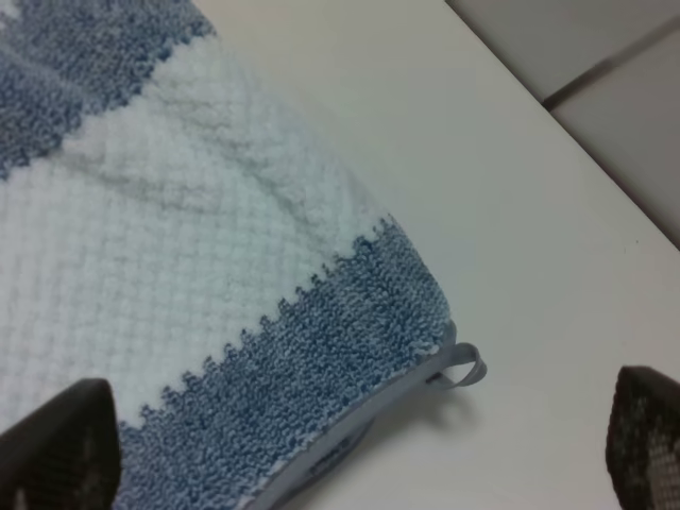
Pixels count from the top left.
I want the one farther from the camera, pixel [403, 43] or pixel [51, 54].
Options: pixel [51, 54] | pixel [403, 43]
pixel [403, 43]
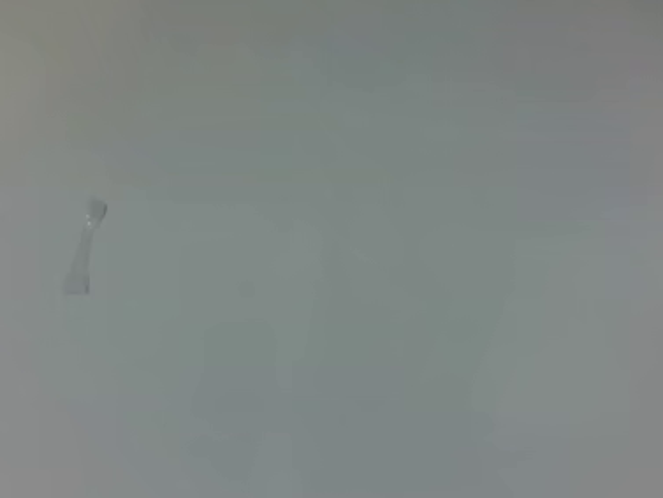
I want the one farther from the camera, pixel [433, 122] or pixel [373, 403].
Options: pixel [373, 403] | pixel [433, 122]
pixel [433, 122]
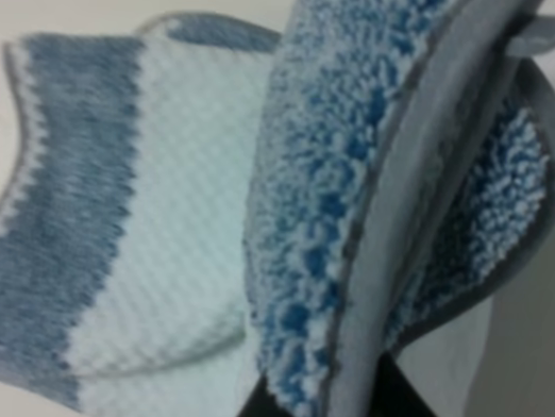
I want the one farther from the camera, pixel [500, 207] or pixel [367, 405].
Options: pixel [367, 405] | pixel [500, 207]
pixel [500, 207]
